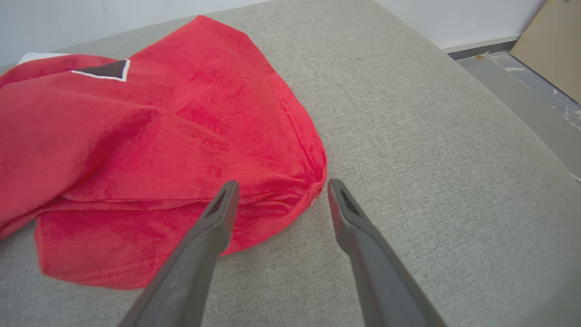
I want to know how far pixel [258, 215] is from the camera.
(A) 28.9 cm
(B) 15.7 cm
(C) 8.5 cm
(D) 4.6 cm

B

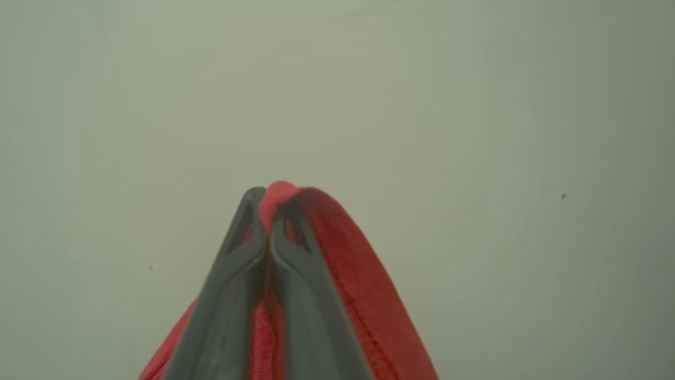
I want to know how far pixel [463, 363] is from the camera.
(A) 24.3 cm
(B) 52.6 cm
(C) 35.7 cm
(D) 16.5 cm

B

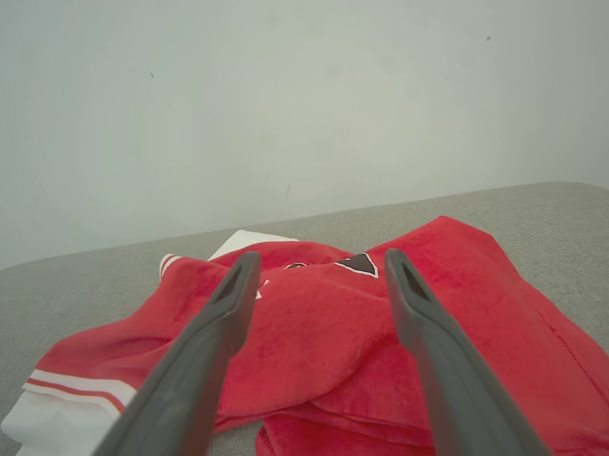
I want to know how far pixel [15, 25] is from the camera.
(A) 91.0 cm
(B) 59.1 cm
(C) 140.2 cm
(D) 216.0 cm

B

